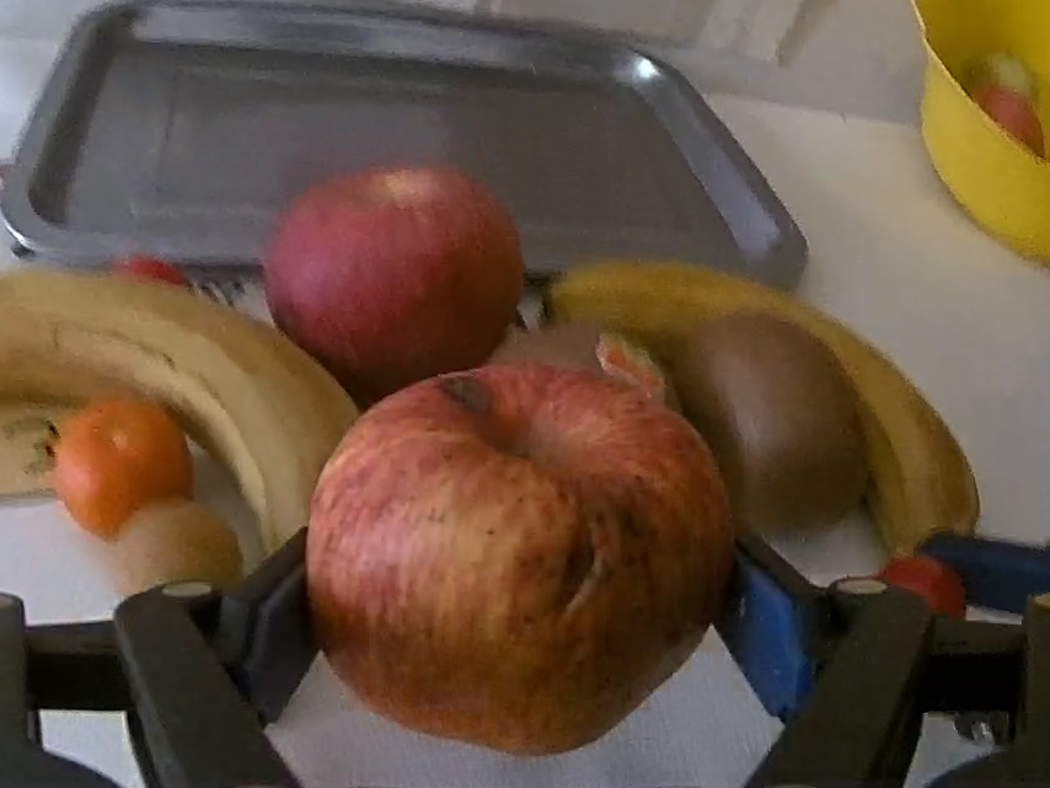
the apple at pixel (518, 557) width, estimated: 6cm
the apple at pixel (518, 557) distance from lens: 11cm
